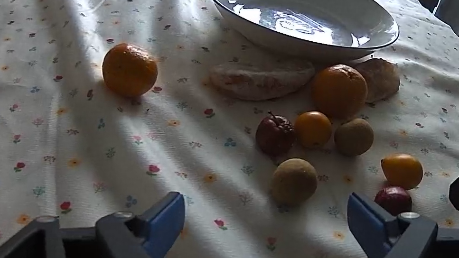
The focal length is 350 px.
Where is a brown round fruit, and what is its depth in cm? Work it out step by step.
Position in the image: (355, 136)
Opposite edges: (335, 145), (373, 131)
Span in the image = √((373 − 335)² + (145 − 131)²) = 40 px
Real span ≈ 2.8 cm
Distance = focal length × real span ÷ span in the image = 350 × 2.8 ÷ 40 = 24.5 cm
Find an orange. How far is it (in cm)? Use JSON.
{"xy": [130, 70], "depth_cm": 22.0}
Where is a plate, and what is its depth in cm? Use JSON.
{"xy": [289, 10], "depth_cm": 39.5}
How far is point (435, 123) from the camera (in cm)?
29.7
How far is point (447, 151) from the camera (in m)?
0.270
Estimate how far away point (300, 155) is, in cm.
23.1
